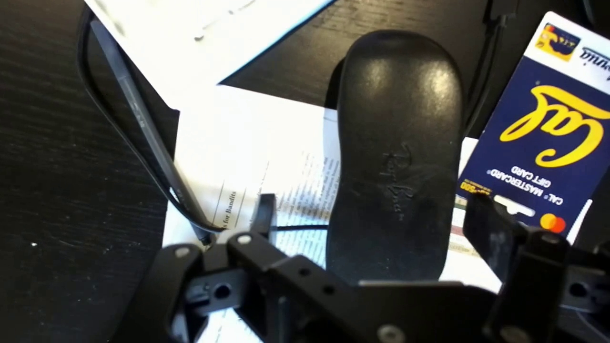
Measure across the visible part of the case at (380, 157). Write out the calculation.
Physical size ~ 6.4 cm
Edges: (339, 154), (457, 163)
Size in pixels = sqrt((457 - 339)**2 + (163 - 154)**2) = 118 px
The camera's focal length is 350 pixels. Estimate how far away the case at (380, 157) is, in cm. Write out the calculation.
Depth = focal length * physical size / size in pixels = 350 * 6.4 / 118 = 19.0 cm
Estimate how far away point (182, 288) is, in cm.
9.2
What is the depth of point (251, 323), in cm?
10.9
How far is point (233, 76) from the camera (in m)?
0.228
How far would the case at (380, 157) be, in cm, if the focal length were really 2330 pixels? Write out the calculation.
Depth = focal length * physical size / size in pixels = 2330 * 6.4 / 118 = 126.4 cm
